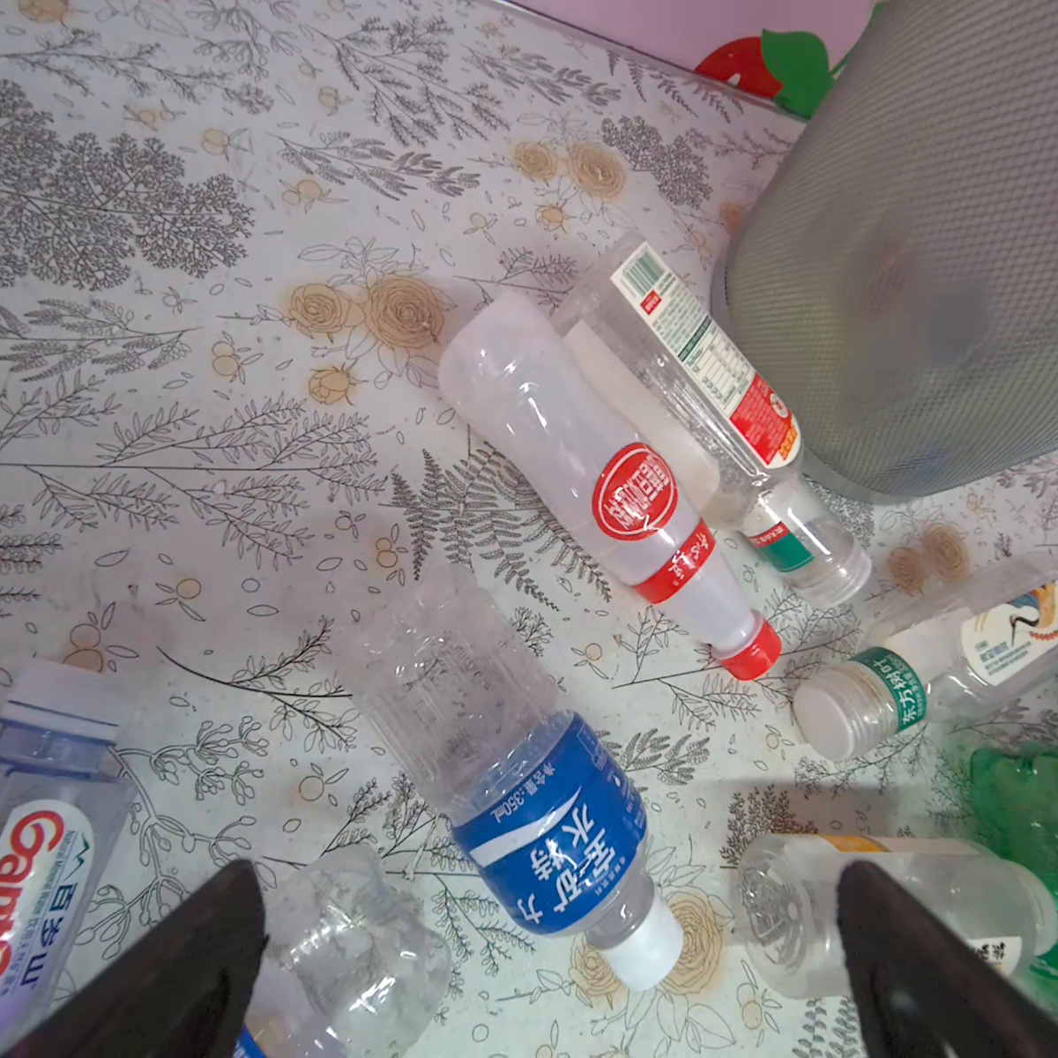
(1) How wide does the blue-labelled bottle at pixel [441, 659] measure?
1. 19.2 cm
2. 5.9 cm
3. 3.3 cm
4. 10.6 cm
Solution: 2. 5.9 cm
